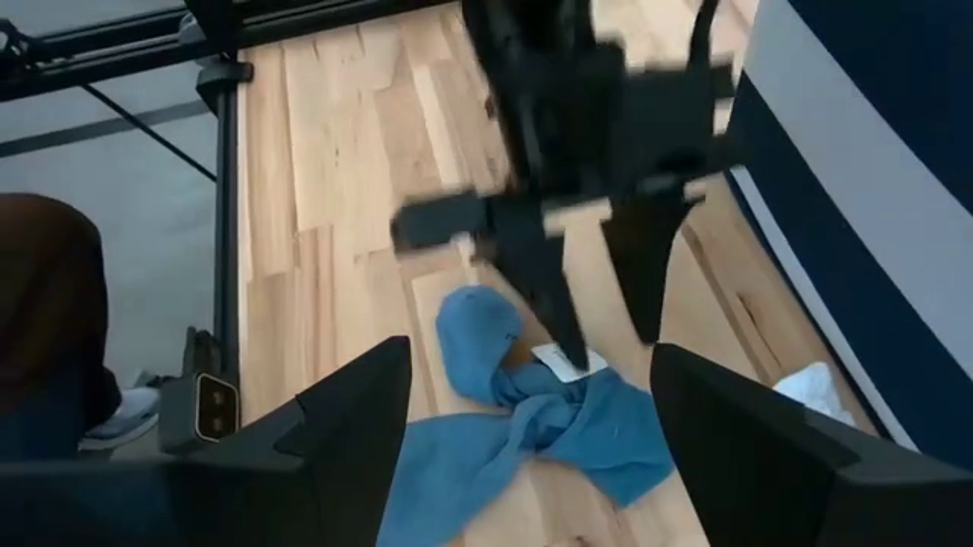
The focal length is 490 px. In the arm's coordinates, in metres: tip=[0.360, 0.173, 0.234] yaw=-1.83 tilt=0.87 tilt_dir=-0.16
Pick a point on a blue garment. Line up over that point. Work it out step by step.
Blue garment: at (583, 423)
Spot straight below the gripper: (546, 484)
Gap right in the picture ≈ 0.023 m
Gap up in the picture ≈ 0.029 m
Picture right, in the arm's axes = (cos(yaw), sin(yaw)) = (cos(-1.83), sin(-1.83)) = (-0.256, -0.967)
Picture up, in the arm's axes = (-sin(yaw), cos(yaw)) = (0.967, -0.256)
Move = gap right × picture right + gap up × picture up = 0.023 × (-0.256, -0.967) + 0.029 × (0.967, -0.256) = (0.022, -0.030) m
Goal = tip + move = (0.360, 0.173) + (0.022, -0.030) = (0.382, 0.143) m
Length of the move = √(0.022² + (-0.030)²) = 0.037 m
Already lined up (within 0.02 m)? 0.037 ≥ 0.02, so no
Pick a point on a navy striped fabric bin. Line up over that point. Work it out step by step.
Navy striped fabric bin: at (849, 122)
Spot straight below the gripper: (546, 484)
Gap right in the picture ≈ 0.175 m
Gap up in the picture ≈ 0.167 m
Picture right, in the arm's axes = (cos(yaw), sin(yaw)) = (cos(-1.83), sin(-1.83)) = (-0.256, -0.967)
Picture up, in the arm's axes = (-sin(yaw), cos(yaw)) = (0.967, -0.256)
Move = gap right × picture right + gap up × picture up = 0.175 × (-0.256, -0.967) + 0.167 × (0.967, -0.256) = (0.117, -0.212) m
Goal = tip + move = (0.360, 0.173) + (0.117, -0.212) = (0.477, -0.039) m
Length of the move = √(0.117² + (-0.212)²) = 0.242 m
Already lined up (within 0.02 m)? 0.242 ≥ 0.02, so no
